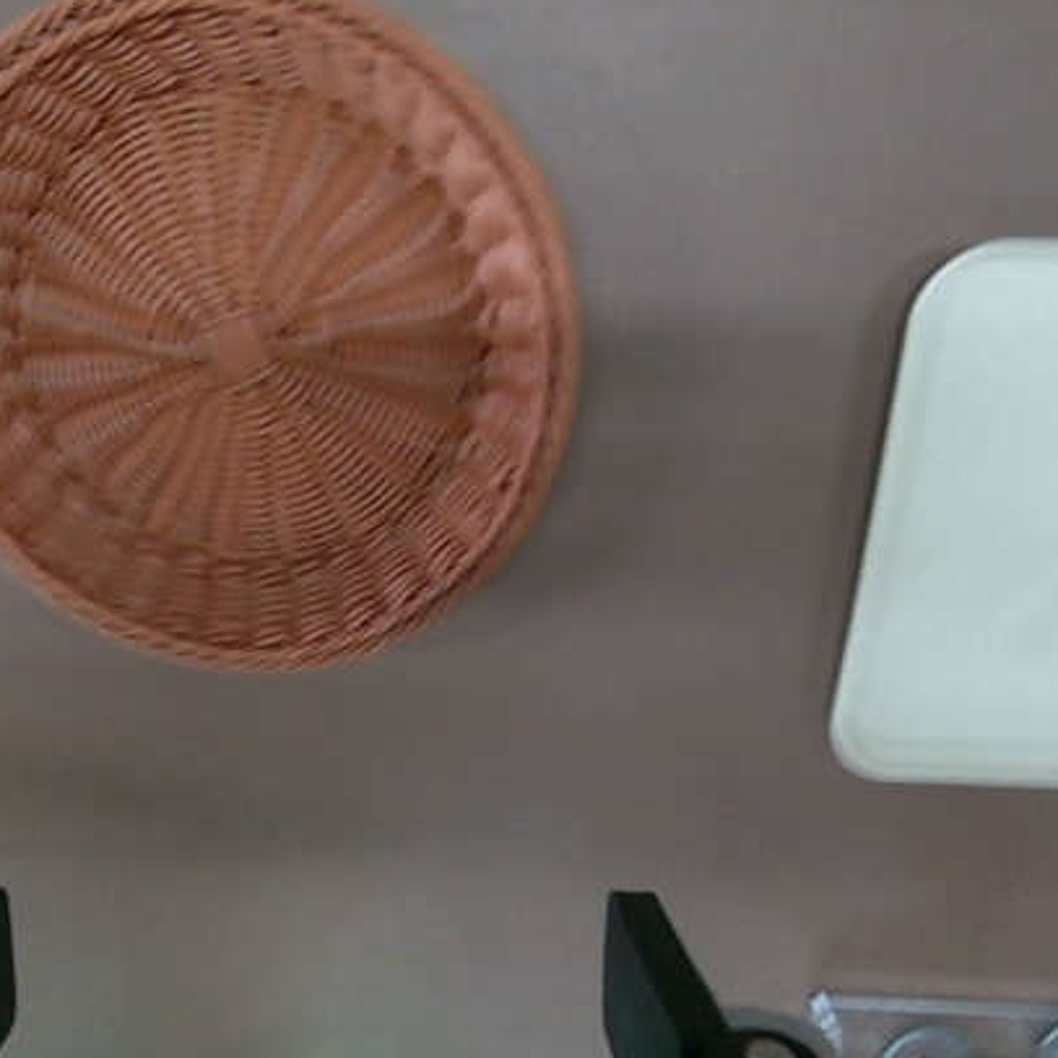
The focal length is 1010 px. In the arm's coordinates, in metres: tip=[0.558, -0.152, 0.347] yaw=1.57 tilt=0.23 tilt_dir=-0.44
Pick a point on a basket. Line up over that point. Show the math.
Basket: pixel (227, 310)
Spot straight below the gripper: (430, 439)
Offset right in the image ≈ -0.091 m
Offset up in the image ≈ 0.058 m
Image right, in the arm's axes = (cos(yaw), sin(yaw)) = (cos(1.57), sin(1.57)) = (0.001, 1.000)
Image up, in the arm's axes = (-sin(yaw), cos(yaw)) = (-1.000, 0.001)
Move = offset right × image right + offset up × image up = -0.091 × (0.001, 1.000) + 0.058 × (-1.000, 0.001) = (-0.058, -0.091) m
Target = tip + move = (0.558, -0.152) + (-0.058, -0.091) = (0.500, -0.243) m
Distance to move = √((-0.058)² + (-0.091)²) = 0.108 m
Already lined up (within 0.02 m)? 0.108 ≥ 0.02, so no
